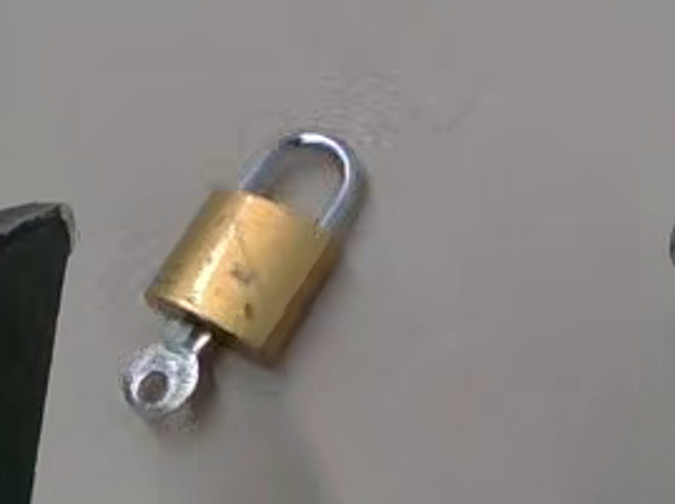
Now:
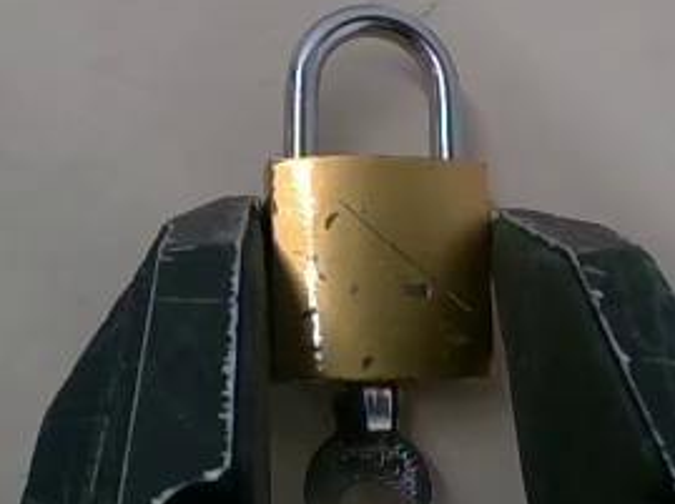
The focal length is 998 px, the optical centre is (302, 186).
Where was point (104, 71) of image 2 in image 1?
[240, 149]
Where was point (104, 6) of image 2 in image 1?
[252, 112]
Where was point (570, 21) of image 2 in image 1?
[551, 167]
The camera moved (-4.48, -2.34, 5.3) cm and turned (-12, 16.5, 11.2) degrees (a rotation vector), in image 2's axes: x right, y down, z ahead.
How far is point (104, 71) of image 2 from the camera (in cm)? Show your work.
In image 1: (240, 149)
Lens distortion: small
Corrected for the turn = (240, 149) rotated by (12, -16.5, -11.2) degrees = (-97, -30)
Disparity in x = -97 - 104 = -201 px
Pixels from centre = -97 - 302 = -399 px
Depth = (focal length * move right - pixels from centre * move ahead) / disparity = (998 * (-4.48) - (-399) * 5.3) / (-201) = (-4471.04 - (-2114.7)) / (-201) = -2356.34 / (-201) = 11.7 cm
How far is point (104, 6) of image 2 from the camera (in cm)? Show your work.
In image 1: (252, 112)
Lens distortion: small
Corrected for the turn = (252, 112) rotated by (12, -16.5, -11.2) degrees = (-93, -74)
Disparity in x = -93 - 104 = -197 px
Pixels from centre = -93 - 302 = -395 px
Depth = (focal length * move right - pixels from centre * move ahead) / disparity = (998 * (-4.48) - (-395) * 5.3) / (-197) = (-4471.04 - (-2093.5)) / (-197) = -2377.54 / (-197) = 12.1 cm
